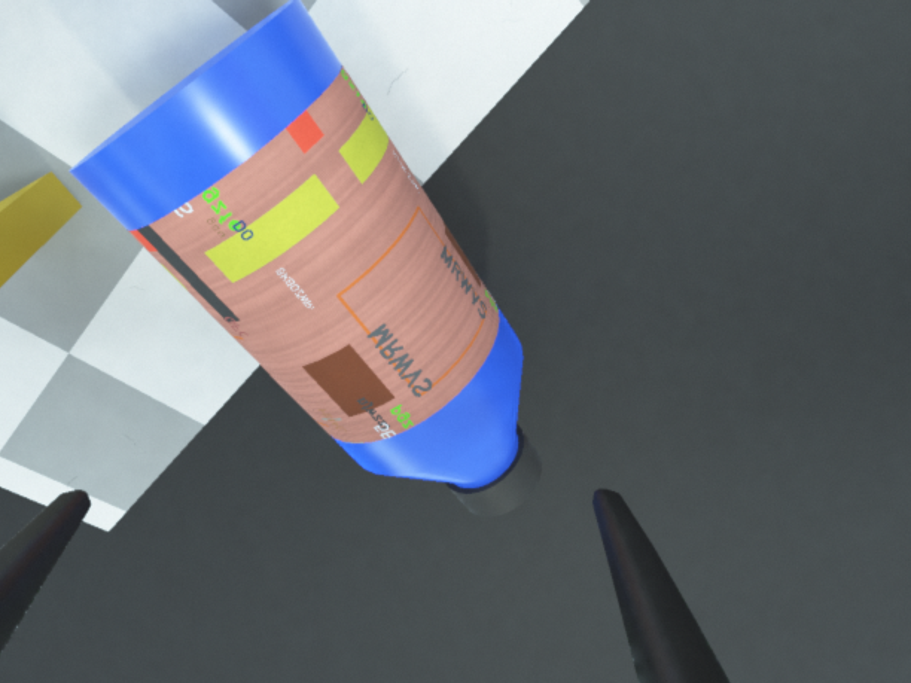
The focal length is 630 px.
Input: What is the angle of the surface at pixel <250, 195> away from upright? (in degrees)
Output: 76
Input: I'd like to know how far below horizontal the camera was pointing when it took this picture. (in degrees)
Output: 55
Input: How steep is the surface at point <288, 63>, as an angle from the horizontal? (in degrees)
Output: 55
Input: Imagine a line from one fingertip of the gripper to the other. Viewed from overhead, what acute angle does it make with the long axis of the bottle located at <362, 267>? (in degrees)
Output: 60
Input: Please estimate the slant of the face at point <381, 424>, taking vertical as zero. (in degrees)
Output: 81
